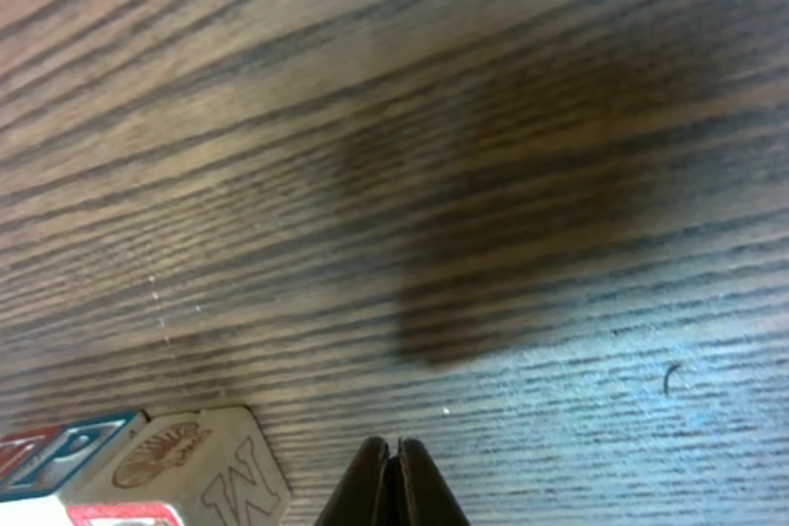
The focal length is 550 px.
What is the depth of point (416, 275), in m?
0.102
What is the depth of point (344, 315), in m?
0.110
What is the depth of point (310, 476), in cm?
13.2
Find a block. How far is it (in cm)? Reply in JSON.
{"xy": [181, 506], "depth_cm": 10.2}
